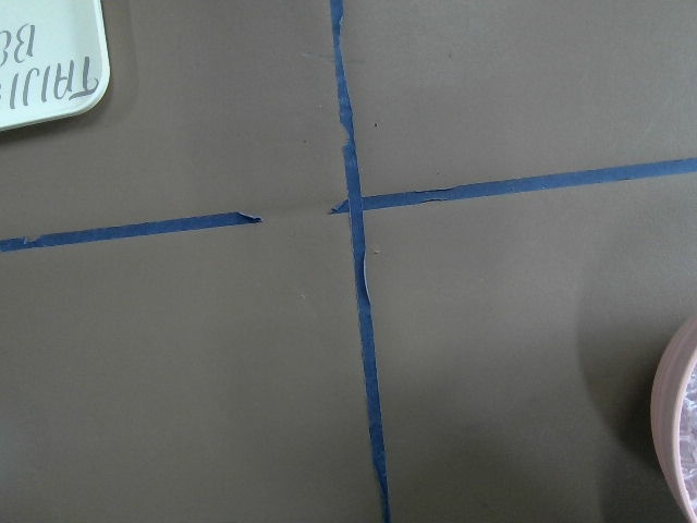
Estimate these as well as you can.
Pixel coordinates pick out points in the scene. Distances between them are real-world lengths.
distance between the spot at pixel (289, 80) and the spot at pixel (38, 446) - 14.0 inches.
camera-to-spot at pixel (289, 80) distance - 15.2 inches.
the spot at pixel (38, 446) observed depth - 16.0 inches.
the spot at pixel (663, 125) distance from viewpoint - 13.9 inches.
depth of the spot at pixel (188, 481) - 15.4 inches.
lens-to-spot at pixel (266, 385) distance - 15.2 inches.
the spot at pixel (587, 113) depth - 14.2 inches.
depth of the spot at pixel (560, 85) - 14.3 inches.
